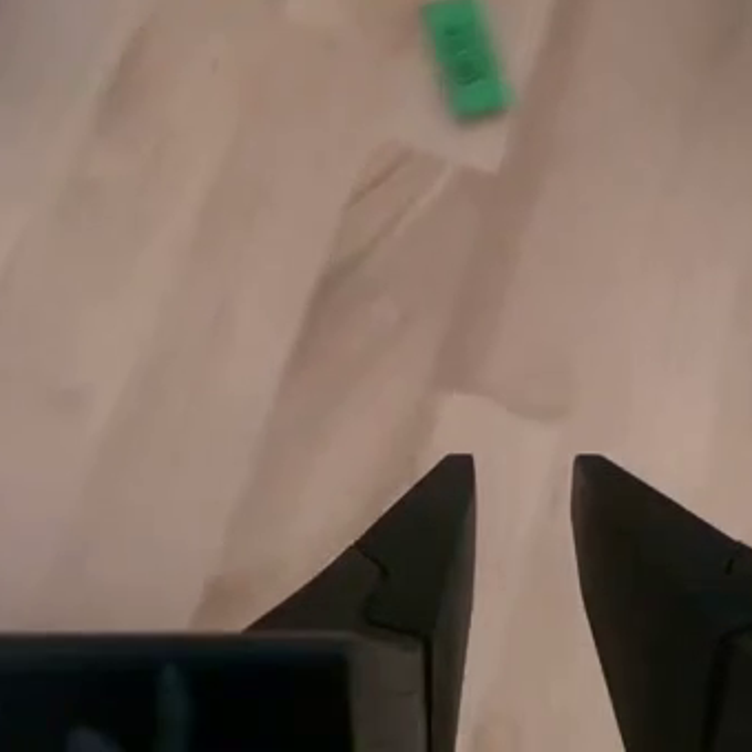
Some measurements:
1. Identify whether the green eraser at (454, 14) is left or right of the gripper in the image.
left
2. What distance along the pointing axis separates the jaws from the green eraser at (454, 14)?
194 millimetres
